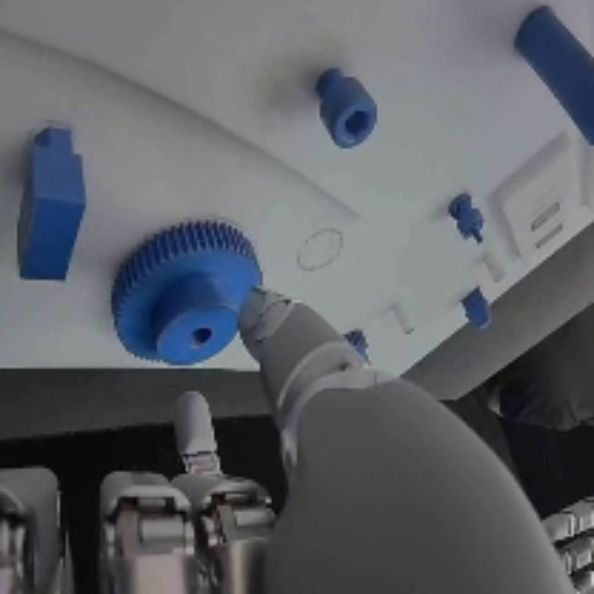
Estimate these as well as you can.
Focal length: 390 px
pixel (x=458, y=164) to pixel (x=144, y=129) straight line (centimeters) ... 12.3
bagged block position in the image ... Bagged block not visible
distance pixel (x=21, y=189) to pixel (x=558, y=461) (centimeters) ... 263.1
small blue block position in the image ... (x=52, y=204)
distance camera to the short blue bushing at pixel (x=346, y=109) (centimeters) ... 8.8
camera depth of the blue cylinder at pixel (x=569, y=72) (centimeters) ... 9.2
